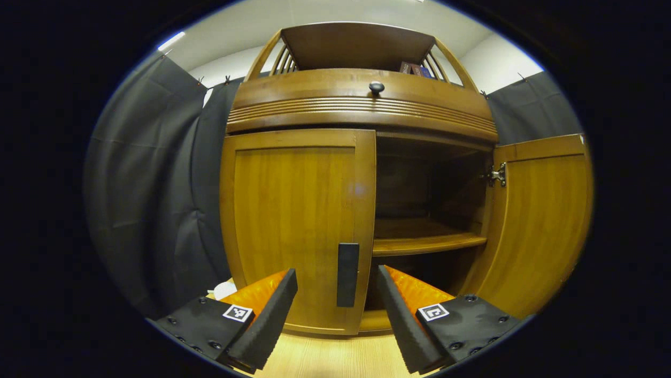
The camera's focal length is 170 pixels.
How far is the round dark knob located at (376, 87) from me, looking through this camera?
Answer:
0.235 meters
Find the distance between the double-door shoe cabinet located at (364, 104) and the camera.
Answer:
0.254 meters
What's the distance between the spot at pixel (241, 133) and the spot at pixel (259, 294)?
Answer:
0.300 meters
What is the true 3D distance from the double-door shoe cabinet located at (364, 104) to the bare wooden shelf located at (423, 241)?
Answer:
0.309 meters
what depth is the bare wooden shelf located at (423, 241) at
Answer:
0.293 meters
